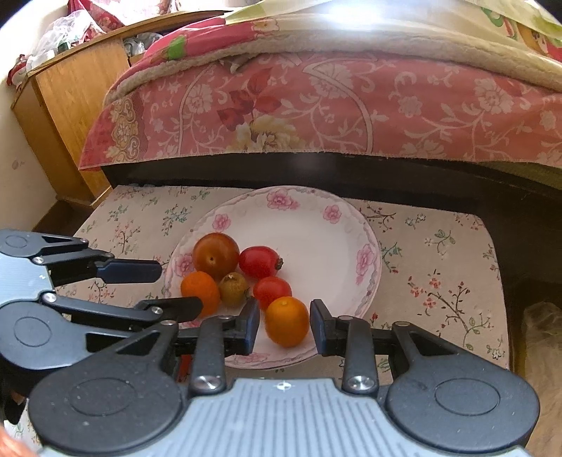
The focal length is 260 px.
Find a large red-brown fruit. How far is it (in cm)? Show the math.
Position in the image: (215, 254)
Edge pixels: (195, 244), (236, 266)
Size in pixels = √((236 - 195)² + (266 - 244)²) = 47 px
True size ≈ 4.0 cm
Depth = focal length × true size / size in pixels = 260 × 4.0 / 47 = 22.1 cm
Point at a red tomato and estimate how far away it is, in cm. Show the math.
Position in the image: (260, 262)
Edge pixels: (238, 262), (282, 262)
Size in pixels = 282 - 238 = 44 px
True size ≈ 3.7 cm
Depth = focal length × true size / size in pixels = 260 × 3.7 / 44 = 21.9 cm
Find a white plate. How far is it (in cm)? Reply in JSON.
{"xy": [326, 245], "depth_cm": 23.3}
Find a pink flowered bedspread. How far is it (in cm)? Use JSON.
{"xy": [373, 102], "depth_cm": 21.0}
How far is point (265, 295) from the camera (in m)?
0.19
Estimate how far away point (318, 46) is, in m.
0.20
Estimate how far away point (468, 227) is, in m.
0.22
